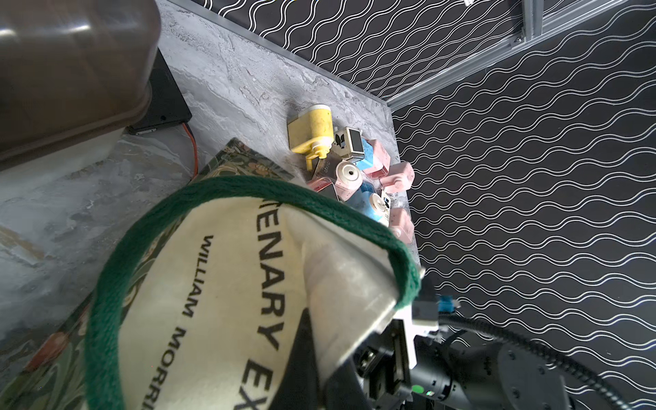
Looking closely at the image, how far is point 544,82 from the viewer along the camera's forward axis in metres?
0.604

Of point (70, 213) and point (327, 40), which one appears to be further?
point (327, 40)

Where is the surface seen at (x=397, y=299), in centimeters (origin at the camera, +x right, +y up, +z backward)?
(2.6, -3.4, -8.1)

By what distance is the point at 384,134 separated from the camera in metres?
0.760

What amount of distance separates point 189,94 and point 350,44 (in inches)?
15.38

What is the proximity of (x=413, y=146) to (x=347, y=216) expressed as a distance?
84.6 centimetres

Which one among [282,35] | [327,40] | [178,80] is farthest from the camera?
[327,40]

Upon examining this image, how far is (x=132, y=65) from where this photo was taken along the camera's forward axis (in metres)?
0.111

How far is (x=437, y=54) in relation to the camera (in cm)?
63.8

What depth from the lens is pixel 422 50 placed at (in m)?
0.607

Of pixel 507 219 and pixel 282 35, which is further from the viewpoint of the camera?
pixel 507 219

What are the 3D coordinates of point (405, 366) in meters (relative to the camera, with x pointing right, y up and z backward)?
(0.071, -0.139, -0.202)

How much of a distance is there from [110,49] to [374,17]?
51.9cm

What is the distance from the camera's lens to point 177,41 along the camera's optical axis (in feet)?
1.039

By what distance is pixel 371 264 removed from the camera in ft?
0.282

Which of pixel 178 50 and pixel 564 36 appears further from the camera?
pixel 564 36

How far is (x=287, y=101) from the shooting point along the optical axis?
0.454 m

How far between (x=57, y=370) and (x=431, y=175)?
878mm

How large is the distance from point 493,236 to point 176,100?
82.2cm

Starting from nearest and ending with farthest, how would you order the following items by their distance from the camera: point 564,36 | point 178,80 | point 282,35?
1. point 178,80
2. point 282,35
3. point 564,36

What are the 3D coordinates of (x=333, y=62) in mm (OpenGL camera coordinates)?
(24, 323, -585)

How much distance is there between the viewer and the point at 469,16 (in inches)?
20.46

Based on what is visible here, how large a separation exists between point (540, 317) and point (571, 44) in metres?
0.661
